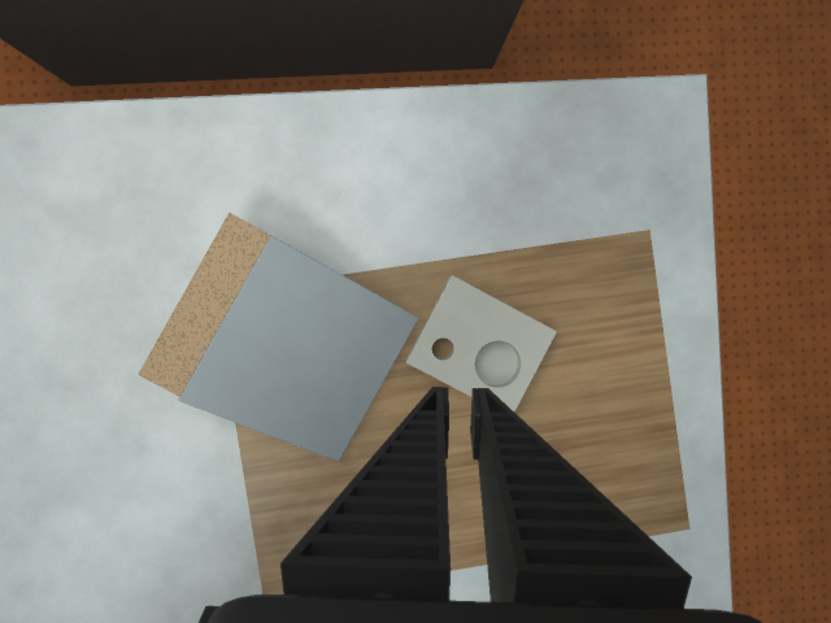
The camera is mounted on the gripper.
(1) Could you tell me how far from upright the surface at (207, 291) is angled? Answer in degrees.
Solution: 90°
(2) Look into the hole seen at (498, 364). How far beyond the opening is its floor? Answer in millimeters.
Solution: 11 mm
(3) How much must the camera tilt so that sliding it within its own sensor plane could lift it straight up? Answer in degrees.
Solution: 87°
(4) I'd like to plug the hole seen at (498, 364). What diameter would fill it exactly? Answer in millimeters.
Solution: 33 mm
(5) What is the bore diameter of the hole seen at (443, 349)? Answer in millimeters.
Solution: 15 mm
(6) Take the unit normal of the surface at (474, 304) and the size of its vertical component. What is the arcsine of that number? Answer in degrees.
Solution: 90°
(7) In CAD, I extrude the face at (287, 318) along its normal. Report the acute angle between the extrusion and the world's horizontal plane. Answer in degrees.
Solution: 68°
